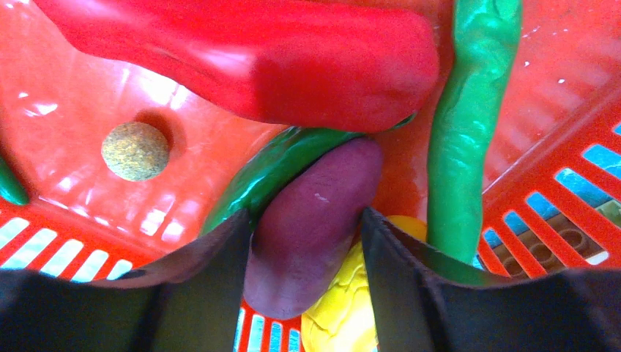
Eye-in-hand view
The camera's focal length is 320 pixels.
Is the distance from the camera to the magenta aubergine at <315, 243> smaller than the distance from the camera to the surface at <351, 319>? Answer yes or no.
yes

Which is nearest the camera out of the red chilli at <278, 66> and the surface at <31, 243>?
the red chilli at <278, 66>

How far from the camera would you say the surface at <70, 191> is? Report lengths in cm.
18.3cm

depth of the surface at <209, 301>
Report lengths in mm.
85mm

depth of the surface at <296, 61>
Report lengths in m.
0.092m

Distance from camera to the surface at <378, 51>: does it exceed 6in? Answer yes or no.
no

